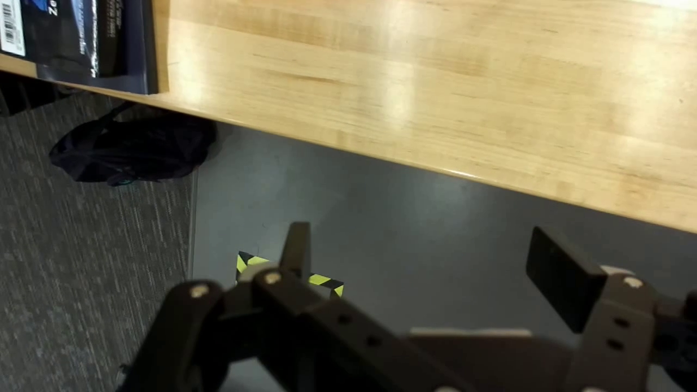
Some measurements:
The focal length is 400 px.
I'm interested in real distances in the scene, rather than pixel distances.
- How far would I have to move to get from point (218,250) to point (75,360) in a straight line?
- 1.31 m
- Where along the depth axis is point (72,299), counting from the camera?
- 2.10 m
- Report the depth value at point (609,374).
- 0.07 m
- Pick the nearer of point (218,250) and point (648,207).
- point (648,207)
- What's the distance to point (78,206) from the camera position?
- 1.88 m
- Need depth of point (75,360) from the camera.
- 2.27 m
- Please report the distance between the lens and point (105,319).
- 2.09 m
- How far would I have to move to get from point (72,299) to point (609,374) in a straight line?
- 2.57 m
